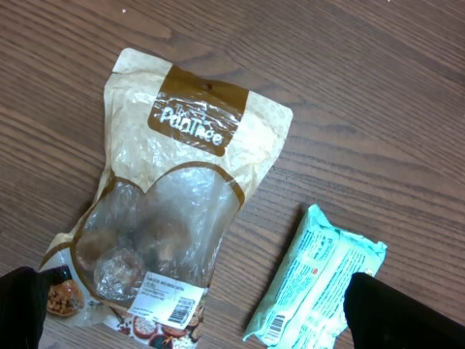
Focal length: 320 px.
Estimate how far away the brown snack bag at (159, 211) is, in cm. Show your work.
True span ≈ 20.9 cm
Edge pixels: (117, 330), (207, 81)
Span in the image = √((207 − 117)² + (330 − 81)²) = 265 px
Distance = focal length × true span / span in the image = 320 × 20.9 / 265 = 25.2 cm
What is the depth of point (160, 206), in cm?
24.2
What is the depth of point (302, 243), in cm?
25.7
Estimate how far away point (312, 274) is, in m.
0.257
